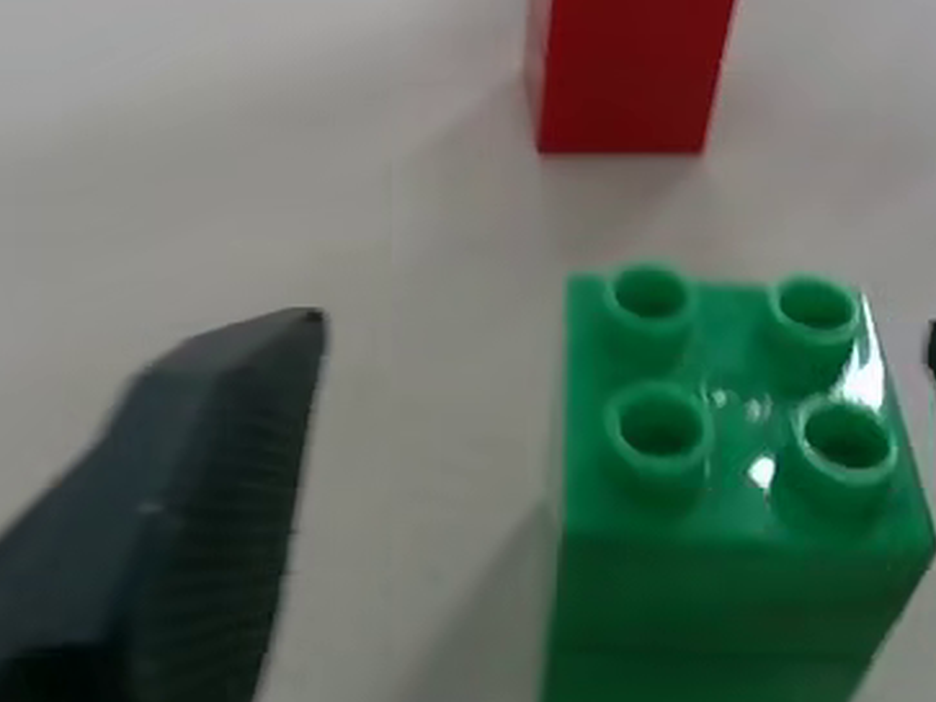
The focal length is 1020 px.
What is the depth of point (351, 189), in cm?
17.2
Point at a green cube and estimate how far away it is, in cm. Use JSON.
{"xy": [738, 491], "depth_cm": 8.8}
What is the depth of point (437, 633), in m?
0.111
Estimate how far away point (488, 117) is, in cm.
18.9
